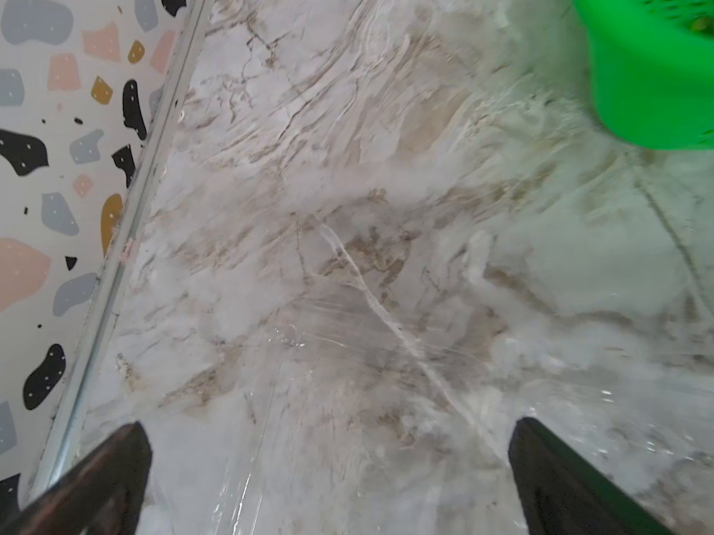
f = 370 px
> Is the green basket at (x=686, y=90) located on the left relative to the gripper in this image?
no
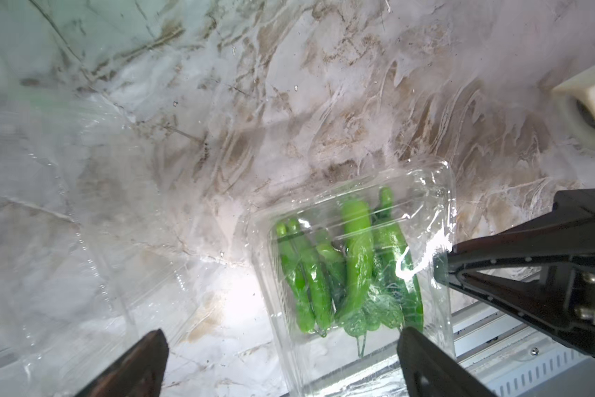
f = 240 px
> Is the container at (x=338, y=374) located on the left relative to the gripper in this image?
no
